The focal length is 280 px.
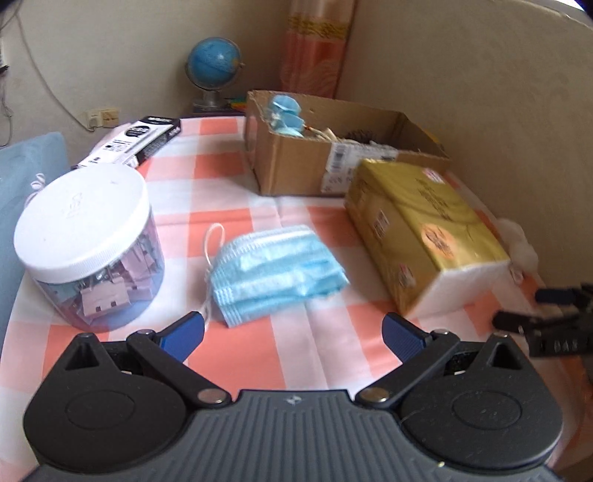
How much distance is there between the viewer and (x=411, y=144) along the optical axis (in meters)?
0.347

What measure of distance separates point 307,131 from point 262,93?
7.7 cm

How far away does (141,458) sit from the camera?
3.5 centimetres

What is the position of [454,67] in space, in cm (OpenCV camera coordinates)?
(29.4, -33.0, 35.6)

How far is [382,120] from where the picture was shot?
0.362 metres

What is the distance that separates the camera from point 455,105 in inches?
15.05

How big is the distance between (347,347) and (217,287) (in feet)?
0.298

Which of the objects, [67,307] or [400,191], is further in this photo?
[400,191]

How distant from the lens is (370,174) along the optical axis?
220 millimetres

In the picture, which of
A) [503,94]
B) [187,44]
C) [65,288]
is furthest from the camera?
[187,44]

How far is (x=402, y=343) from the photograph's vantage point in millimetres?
111

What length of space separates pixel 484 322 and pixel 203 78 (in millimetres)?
1055

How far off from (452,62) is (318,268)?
48.6 cm

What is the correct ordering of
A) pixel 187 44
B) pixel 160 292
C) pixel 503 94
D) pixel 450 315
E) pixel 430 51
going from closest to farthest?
pixel 160 292 < pixel 450 315 < pixel 503 94 < pixel 430 51 < pixel 187 44

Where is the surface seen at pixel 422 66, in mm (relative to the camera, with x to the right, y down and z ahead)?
(266, -378, 431)

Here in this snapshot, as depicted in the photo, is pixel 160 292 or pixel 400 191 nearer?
pixel 160 292

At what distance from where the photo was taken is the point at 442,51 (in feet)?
1.209

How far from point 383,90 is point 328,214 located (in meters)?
0.507

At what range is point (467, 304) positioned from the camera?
210 mm

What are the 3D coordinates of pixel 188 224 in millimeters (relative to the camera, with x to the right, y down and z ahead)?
(-91, -21, 227)

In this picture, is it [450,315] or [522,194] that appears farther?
[522,194]

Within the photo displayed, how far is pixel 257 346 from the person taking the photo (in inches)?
6.38

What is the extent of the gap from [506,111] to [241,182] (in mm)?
404
